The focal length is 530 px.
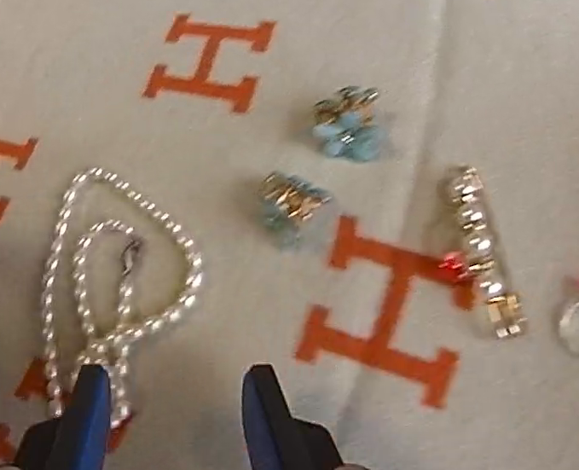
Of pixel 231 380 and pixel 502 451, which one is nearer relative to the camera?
pixel 502 451

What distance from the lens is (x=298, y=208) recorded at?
15.3 cm

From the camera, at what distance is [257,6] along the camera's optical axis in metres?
0.199

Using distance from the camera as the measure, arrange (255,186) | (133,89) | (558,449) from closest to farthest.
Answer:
(558,449) < (255,186) < (133,89)

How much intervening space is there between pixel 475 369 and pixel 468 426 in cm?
1.6

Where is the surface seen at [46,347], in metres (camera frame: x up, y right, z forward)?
(-0.039, -0.082, 0.162)

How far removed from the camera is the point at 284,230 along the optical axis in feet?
0.525

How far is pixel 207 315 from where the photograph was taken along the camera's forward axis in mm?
157

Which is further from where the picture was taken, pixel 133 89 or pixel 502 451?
pixel 133 89

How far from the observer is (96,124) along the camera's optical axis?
19.3 cm

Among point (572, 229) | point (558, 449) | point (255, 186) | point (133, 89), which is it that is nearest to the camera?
point (558, 449)

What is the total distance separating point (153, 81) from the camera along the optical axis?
0.640 feet

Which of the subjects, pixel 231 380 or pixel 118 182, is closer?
pixel 231 380

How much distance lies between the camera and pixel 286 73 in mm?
183

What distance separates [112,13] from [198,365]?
0.545ft

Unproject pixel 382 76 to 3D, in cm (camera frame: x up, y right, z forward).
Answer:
(5.5, 3.4, 17.5)

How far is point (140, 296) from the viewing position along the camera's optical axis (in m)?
0.163

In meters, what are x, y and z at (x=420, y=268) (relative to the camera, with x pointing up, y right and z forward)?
(-0.009, 0.039, 0.150)

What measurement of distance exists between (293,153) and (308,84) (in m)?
0.028

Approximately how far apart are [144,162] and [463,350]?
12.5cm

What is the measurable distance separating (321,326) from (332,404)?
0.023 meters

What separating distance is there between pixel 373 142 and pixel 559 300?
0.075 metres

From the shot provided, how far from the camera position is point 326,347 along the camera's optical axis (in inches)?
5.78
